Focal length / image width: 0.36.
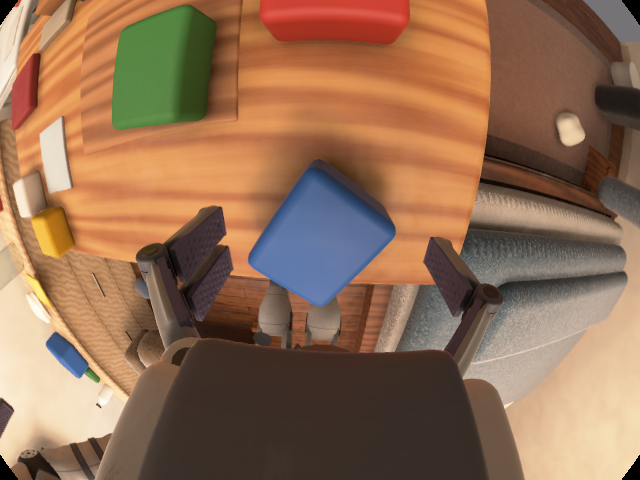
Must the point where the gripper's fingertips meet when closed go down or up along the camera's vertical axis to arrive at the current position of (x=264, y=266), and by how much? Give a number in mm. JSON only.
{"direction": "down", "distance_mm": 20}

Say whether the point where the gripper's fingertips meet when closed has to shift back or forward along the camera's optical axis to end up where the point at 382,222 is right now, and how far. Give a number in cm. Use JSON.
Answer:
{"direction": "forward", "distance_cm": 4.2}

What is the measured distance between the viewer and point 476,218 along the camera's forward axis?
572mm

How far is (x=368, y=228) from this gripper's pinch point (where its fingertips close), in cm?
5.5

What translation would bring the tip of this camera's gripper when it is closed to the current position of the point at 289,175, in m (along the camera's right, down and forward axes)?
(-0.034, -0.065, 0.086)

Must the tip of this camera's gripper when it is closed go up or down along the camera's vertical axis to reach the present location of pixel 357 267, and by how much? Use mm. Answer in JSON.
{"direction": "down", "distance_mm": 20}

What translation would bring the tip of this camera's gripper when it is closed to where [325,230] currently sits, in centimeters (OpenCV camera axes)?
(0.0, -1.0, 4.5)

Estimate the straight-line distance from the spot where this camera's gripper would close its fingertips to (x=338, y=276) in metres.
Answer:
0.072

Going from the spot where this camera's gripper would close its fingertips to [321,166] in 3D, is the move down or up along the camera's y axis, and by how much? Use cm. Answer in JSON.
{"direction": "up", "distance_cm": 5.9}

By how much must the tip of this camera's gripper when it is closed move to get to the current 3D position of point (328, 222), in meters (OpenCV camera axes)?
(0.002, -0.016, 0.042)

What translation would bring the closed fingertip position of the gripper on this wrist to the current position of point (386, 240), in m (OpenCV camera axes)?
(0.049, -0.002, 0.047)

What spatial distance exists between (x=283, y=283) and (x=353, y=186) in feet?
0.345

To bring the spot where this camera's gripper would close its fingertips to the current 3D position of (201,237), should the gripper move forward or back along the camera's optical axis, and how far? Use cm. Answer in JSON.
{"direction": "back", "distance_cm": 2.9}

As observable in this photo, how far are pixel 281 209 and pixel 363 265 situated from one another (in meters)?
0.082

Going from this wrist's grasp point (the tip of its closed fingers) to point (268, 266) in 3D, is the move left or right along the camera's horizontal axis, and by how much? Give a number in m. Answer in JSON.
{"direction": "left", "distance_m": 0.049}

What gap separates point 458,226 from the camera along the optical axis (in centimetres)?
23.2

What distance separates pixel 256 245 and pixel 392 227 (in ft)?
0.373

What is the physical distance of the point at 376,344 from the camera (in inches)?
42.50

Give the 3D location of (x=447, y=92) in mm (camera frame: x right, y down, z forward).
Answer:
(122, -141, 167)

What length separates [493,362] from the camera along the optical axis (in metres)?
0.707
